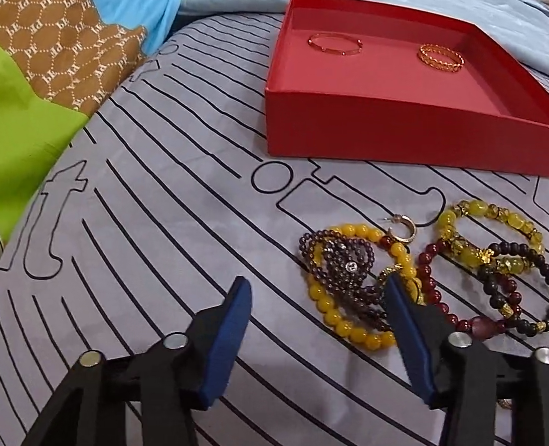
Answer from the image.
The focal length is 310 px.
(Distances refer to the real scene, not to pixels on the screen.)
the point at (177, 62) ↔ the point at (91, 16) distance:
16.0 centimetres.
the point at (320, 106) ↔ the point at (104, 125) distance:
18.1 centimetres.
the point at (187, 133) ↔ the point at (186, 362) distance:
17.7 centimetres.
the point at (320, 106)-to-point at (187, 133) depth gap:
5.5 centimetres.
